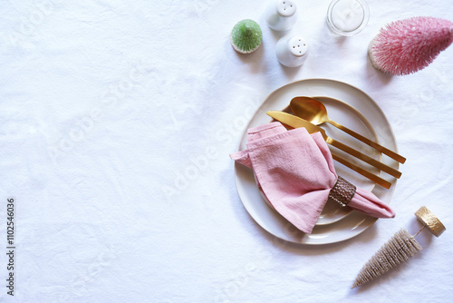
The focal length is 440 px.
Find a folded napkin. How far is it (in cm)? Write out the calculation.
Pixel: (301, 175)
Opposite edges: (248, 142), (391, 217)
Apparent span = √((391 - 248)² + (217 - 142)²) = 161 px
True span ≈ 25.6 cm
Distance = focal length × true span / apparent span = 440 × 25.6 / 161 = 70.0 cm
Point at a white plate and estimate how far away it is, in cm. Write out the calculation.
Pixel: (342, 117)
Opposite edges: (284, 239), (355, 88)
Apparent span = √((355 - 284)² + (239 - 88)²) = 167 px
True span ≈ 27.6 cm
Distance = focal length × true span / apparent span = 440 × 27.6 / 167 = 72.7 cm
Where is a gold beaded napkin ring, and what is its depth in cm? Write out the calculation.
Pixel: (342, 191)
Opposite edges: (337, 202), (347, 180)
Apparent span = √((347 - 337)² + (202 - 180)²) = 24 px
True span ≈ 3.8 cm
Distance = focal length × true span / apparent span = 440 × 3.8 / 24 = 69.7 cm
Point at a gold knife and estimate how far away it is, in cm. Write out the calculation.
Pixel: (330, 141)
Opposite edges: (269, 111), (400, 175)
Apparent span = √((400 - 269)² + (175 - 111)²) = 146 px
True span ≈ 23.8 cm
Distance = focal length × true span / apparent span = 440 × 23.8 / 146 = 71.7 cm
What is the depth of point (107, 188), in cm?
76.8
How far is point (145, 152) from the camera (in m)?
0.77
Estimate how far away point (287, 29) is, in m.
0.75
